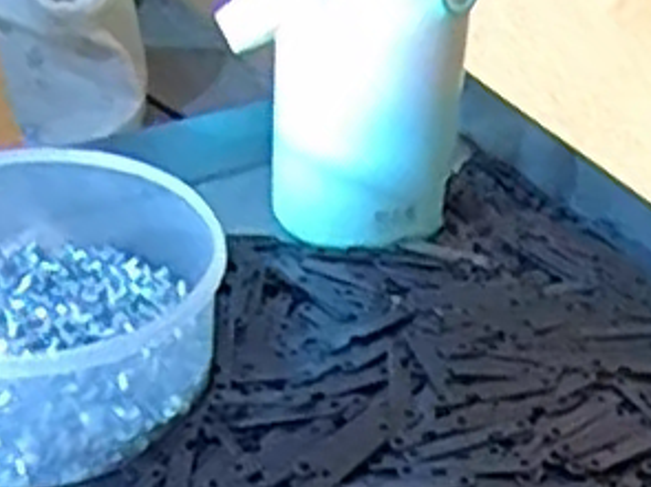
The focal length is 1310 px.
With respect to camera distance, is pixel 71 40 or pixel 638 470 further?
pixel 71 40

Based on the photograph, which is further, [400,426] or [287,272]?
[287,272]

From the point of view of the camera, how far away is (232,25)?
62.4 cm

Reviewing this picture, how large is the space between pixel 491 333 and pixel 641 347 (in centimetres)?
6.6

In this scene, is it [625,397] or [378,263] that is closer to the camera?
[625,397]

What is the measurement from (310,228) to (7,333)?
16.7cm

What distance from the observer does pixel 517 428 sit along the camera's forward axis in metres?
0.514

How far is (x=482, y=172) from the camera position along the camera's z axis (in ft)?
2.382

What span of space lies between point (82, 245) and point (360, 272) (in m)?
0.131

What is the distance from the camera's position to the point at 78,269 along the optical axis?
0.591m

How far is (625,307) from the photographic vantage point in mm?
583

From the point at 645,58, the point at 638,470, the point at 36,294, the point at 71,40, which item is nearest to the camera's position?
the point at 638,470

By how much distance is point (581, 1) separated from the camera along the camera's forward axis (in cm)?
178.1

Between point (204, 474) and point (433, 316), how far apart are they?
138 millimetres

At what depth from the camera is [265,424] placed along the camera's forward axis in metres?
0.528

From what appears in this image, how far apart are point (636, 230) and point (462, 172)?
0.108 m

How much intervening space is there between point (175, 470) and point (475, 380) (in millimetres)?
127

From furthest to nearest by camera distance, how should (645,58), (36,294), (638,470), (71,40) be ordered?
1. (71,40)
2. (645,58)
3. (36,294)
4. (638,470)

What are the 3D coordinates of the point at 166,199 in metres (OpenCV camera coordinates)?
(-0.075, -0.021, 0.624)

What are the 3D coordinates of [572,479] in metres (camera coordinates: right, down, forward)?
(0.094, 0.090, 0.493)

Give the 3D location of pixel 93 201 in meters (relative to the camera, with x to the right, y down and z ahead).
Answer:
(-0.106, -0.019, 0.610)

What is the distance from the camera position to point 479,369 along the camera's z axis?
54.8 centimetres

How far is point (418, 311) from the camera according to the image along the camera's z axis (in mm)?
588
